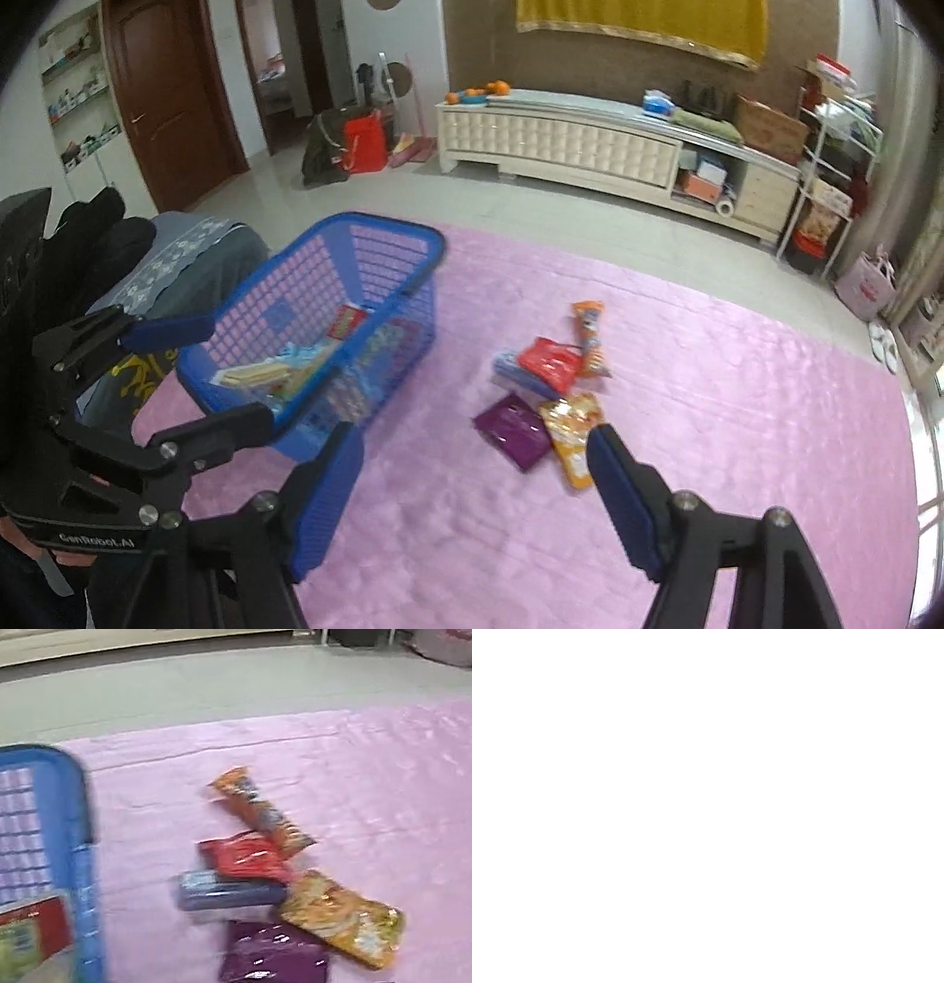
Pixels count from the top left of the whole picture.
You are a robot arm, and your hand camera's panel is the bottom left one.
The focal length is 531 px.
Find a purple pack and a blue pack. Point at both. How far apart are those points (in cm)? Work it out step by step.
Purple pack: at (272, 959), depth ≈ 34.6 cm
Blue pack: at (220, 890), depth ≈ 37.3 cm
Difference in the image plane ≈ 5.6 cm
Depth difference = 37.3 − 34.6 = 2.7 cm
Total distance = √(difference in the image plane² + depth difference²) = √(5.6² + 2.7²) = 6.2 cm
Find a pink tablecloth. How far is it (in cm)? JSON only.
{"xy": [432, 800], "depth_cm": 47.4}
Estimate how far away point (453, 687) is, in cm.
158.8
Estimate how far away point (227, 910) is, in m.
0.381
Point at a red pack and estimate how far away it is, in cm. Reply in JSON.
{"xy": [246, 855], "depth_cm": 38.6}
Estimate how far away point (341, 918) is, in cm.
36.5
